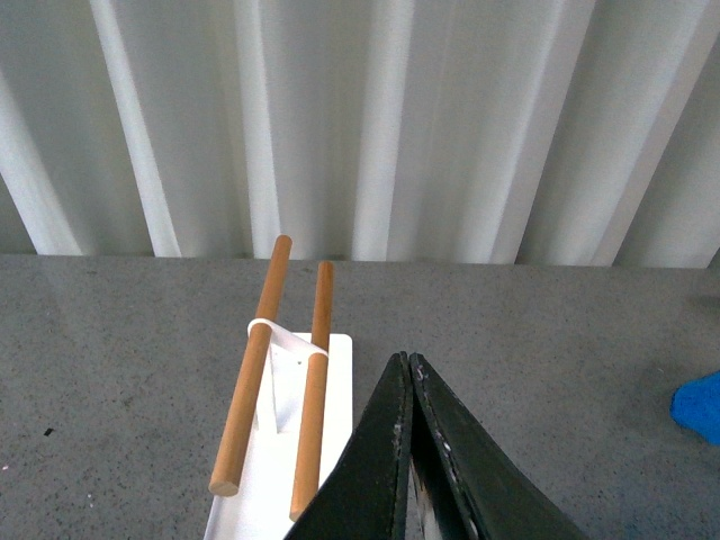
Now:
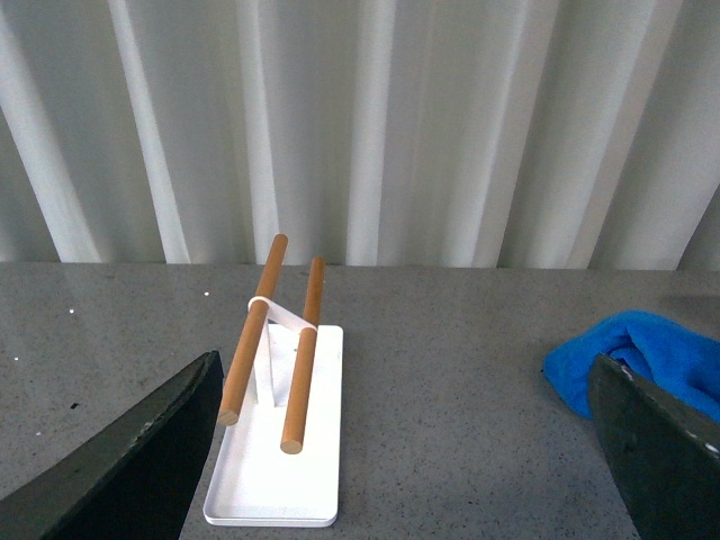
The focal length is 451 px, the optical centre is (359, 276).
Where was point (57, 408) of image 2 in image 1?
[29, 435]
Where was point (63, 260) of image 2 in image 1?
[39, 252]
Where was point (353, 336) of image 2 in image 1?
[363, 346]
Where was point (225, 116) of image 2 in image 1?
[219, 93]
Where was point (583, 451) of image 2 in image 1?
[624, 488]
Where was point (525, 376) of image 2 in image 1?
[555, 394]
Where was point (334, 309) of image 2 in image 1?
[341, 313]
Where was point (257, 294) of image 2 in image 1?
[258, 314]
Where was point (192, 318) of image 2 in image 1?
[184, 324]
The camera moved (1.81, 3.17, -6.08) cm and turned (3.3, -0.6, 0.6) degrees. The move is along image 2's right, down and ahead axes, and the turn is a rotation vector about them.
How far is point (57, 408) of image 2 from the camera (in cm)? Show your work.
Match in image 1: (29, 435)
Lens distortion: small
Without the rotation = (29, 435) rotated by (-3.3, 0.6, -0.6) degrees = (31, 467)
Parallax in y = 467 - 408 = 59 px
Pixels from centre = 467 - 276 = 191 px
Depth = (focal length · move down - pixels from centre · move ahead) / parallax = (451 · 3.17 - 191 · (-6.08)) / 59 = (1429.67 - (-1161.28)) / 59 = 2590.95 / 59 = 43.9 cm
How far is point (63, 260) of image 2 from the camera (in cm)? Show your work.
Match in image 1: (39, 252)
Lens distortion: small
Without the rotation = (39, 252) rotated by (-3.3, 0.6, -0.6) degrees = (46, 281)
Parallax in y = 281 - 260 = 21 px
Pixels from centre = 281 - 276 = 5 px
Depth = (focal length · move down - pixels from centre · move ahead) / parallax = (451 · 3.17 - 5 · (-6.08)) / 21 = (1429.67 - (-30.4)) / 21 = 1460.07 / 21 = 69.5 cm
